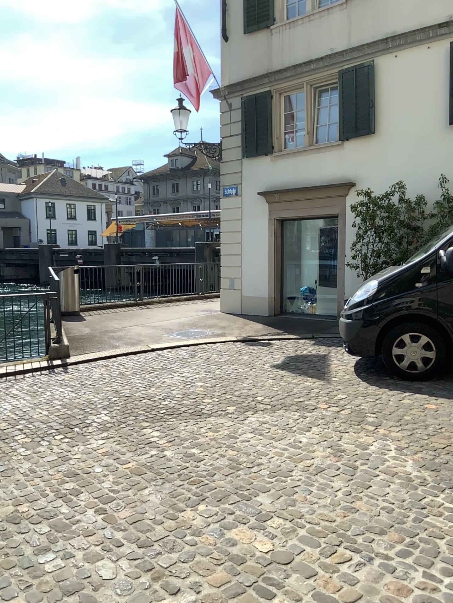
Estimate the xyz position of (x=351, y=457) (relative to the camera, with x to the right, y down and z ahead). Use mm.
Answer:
(863, 1096, 3492)

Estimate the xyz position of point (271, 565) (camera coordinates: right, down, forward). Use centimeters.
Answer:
(20, 123, 231)

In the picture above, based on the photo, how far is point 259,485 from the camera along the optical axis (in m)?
3.10

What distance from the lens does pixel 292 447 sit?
368 centimetres

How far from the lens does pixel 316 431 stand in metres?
3.99

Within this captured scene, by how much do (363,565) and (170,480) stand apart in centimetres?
136

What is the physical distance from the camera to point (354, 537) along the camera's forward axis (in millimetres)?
2510

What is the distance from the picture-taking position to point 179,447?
12.3ft

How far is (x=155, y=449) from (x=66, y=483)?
71 cm

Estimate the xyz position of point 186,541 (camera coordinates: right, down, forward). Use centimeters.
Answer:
(-21, 122, 252)

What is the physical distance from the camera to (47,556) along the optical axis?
8.06ft

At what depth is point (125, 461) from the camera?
3535 mm

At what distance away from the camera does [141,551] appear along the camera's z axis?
2.46 meters

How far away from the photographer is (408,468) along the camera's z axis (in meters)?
3.29
